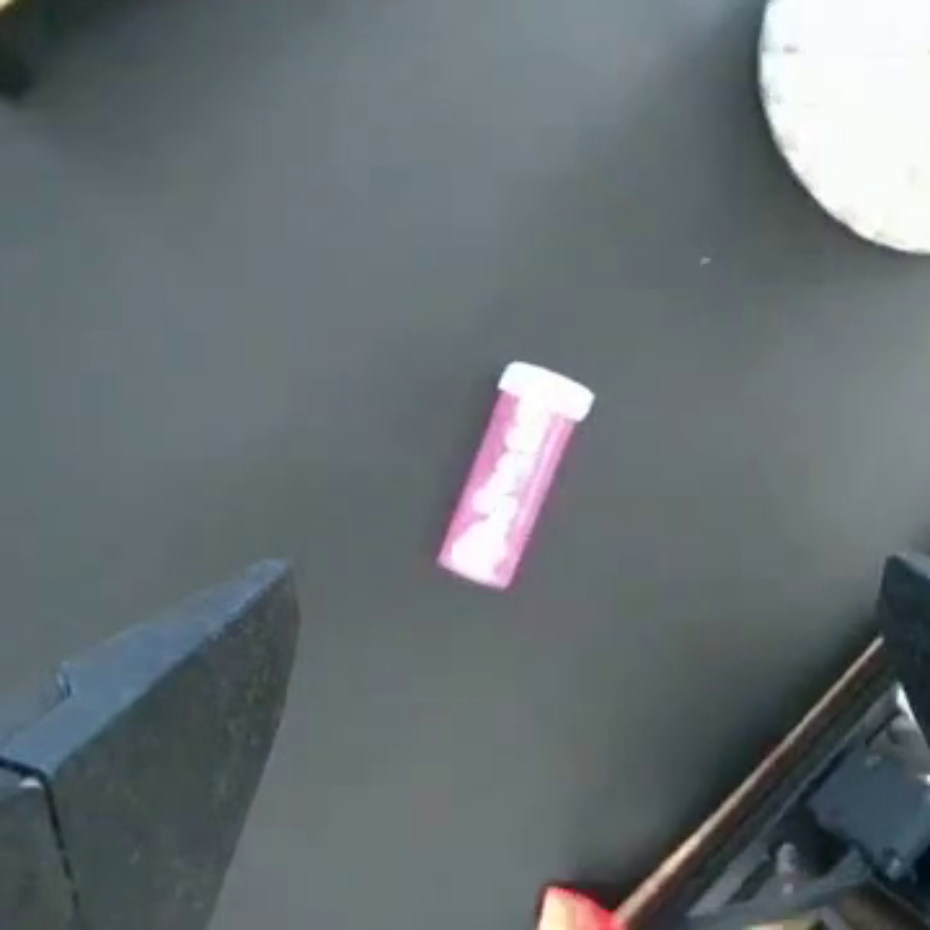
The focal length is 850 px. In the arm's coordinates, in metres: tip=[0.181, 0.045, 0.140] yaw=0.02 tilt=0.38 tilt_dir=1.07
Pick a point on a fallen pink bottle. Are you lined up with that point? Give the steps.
Fallen pink bottle: at (512, 476)
Going straight down, the gripper lands at: (473, 513)
Offset right in the image ≈ 0.011 m
Offset up in the image ≈ 0.012 m
Image right, in the arm's axes = (cos(yaw), sin(yaw)) = (cos(0.02), sin(0.02)) = (1.000, 0.020)
Image up, in the arm's axes = (-sin(yaw), cos(yaw)) = (-0.020, 1.000)
Move = offset right × image right + offset up × image up = 0.011 × (1.000, 0.020) + 0.012 × (-0.020, 1.000) = (0.011, 0.012) m
Goal = tip + move = (0.181, 0.045) + (0.011, 0.012) = (0.192, 0.057) m
Length of the move = √(0.011² + 0.012²) = 0.016 m
Lined up (within 0.02 m)? 0.016 < 0.02, so yes
